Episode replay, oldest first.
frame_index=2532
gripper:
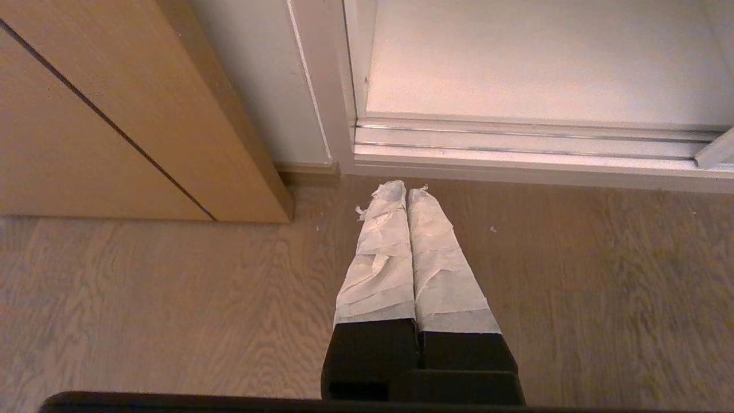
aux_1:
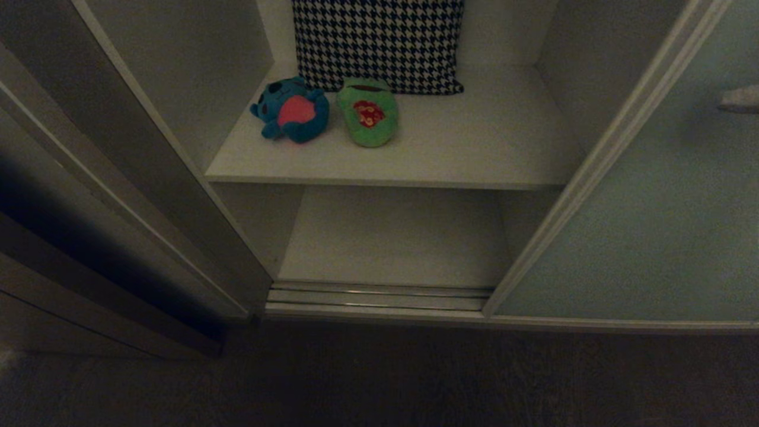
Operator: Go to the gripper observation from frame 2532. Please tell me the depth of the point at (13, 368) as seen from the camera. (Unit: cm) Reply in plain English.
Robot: The point at (13, 368) sits about 69.6 centimeters away.
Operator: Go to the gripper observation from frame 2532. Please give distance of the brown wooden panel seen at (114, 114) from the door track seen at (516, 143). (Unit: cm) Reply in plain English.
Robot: It comes to 69.5 centimeters.
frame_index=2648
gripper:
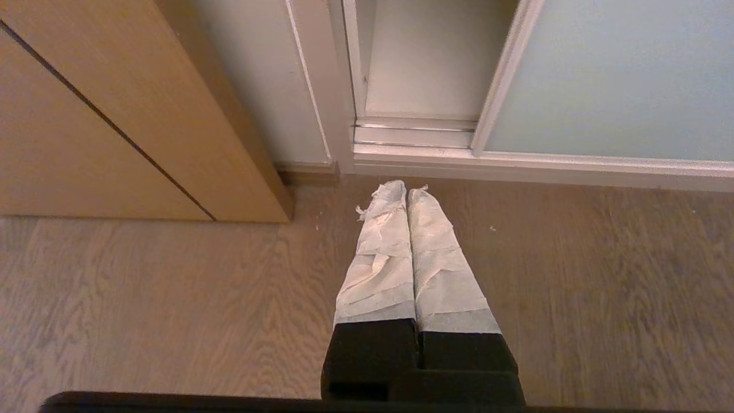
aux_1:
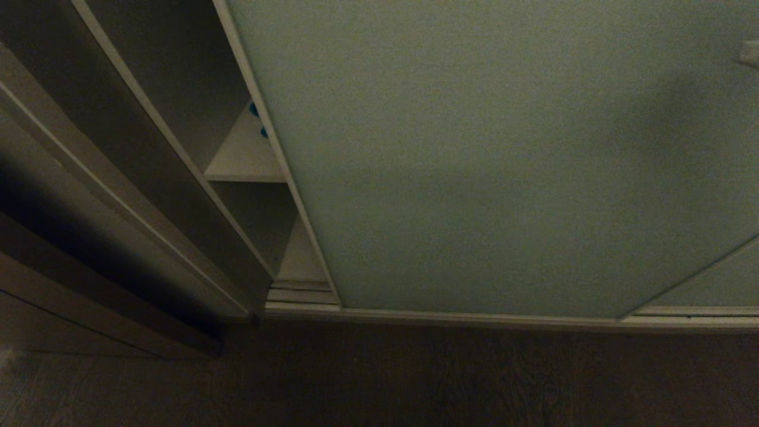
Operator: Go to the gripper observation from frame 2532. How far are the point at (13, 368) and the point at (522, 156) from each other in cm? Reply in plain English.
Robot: My estimate is 106.7 centimeters.
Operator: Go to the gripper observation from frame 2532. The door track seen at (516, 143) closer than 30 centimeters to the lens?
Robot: No
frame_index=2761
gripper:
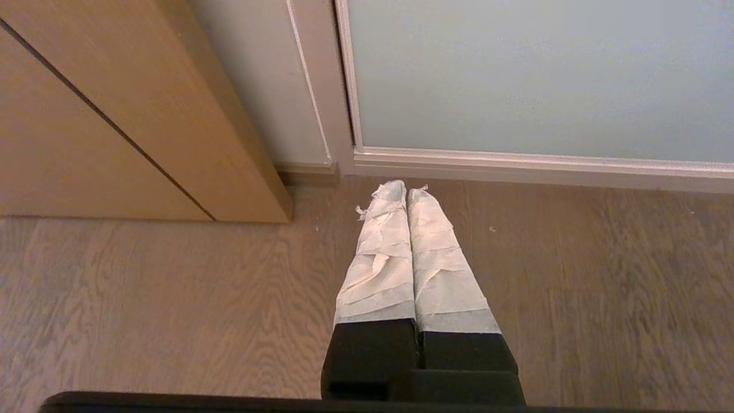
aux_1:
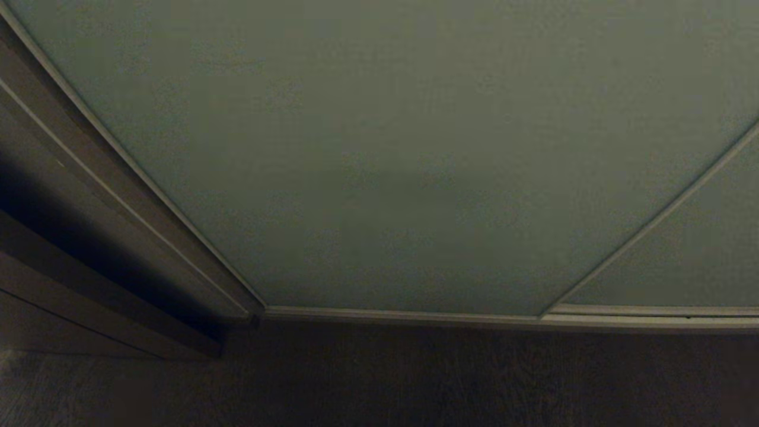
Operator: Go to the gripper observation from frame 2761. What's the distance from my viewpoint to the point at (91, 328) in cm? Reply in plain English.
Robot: About 72.0 centimeters.
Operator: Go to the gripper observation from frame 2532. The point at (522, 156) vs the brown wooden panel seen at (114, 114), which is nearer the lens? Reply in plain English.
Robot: Pretty sure it's the brown wooden panel seen at (114, 114).
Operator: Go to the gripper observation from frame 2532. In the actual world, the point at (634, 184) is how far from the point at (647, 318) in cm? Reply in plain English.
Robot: Around 27.7 centimeters.
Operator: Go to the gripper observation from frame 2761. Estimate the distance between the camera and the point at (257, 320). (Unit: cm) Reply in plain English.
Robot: The point at (257, 320) sits about 71.3 centimeters away.
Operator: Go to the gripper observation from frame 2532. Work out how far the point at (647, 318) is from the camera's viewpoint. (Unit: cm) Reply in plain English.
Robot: 68.8 centimeters from the camera.
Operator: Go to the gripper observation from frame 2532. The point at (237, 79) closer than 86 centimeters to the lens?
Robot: Yes
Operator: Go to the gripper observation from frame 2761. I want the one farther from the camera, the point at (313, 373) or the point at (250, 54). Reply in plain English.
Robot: That would be the point at (313, 373).
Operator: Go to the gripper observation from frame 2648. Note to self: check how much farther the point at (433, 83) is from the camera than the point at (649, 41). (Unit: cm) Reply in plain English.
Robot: It's 34.4 centimeters farther away.
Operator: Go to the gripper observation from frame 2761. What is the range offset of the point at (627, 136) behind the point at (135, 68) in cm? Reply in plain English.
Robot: Close to 29.2 centimeters.
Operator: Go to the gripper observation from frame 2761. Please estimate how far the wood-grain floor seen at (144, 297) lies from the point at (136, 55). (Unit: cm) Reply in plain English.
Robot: About 54.5 centimeters, straight-line.
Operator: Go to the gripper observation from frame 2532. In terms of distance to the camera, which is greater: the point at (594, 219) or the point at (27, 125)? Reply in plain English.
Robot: The farther one is the point at (594, 219).
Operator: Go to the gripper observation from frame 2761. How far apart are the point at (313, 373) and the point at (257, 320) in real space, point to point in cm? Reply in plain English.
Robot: Best guess: 14.8 centimeters.
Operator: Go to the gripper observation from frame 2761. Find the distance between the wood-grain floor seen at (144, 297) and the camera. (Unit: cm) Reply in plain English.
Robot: 73.9 centimeters or so.
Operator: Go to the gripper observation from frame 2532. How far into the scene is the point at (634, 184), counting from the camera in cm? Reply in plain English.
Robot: 78.3 centimeters, roughly.
